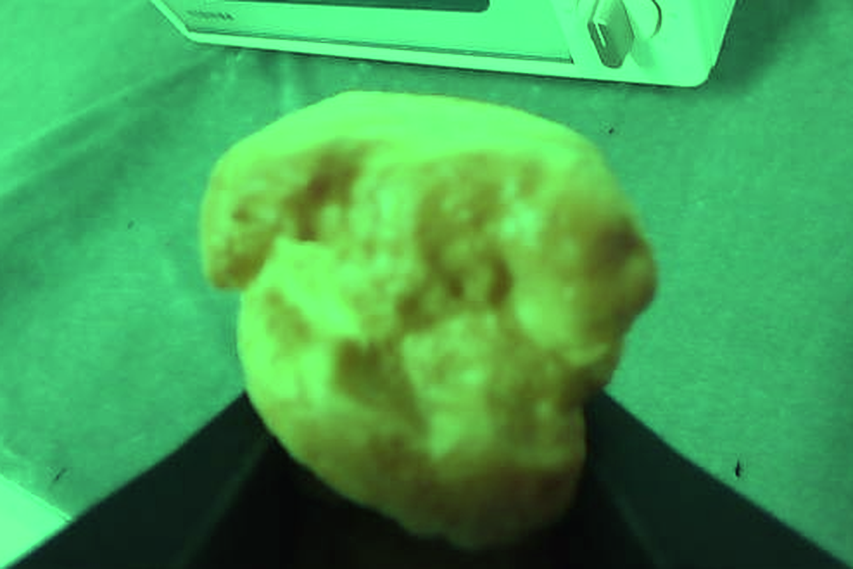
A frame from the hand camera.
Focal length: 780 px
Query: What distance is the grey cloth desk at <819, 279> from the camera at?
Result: 0.327 meters
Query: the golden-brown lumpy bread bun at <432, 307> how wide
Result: 0.046 meters
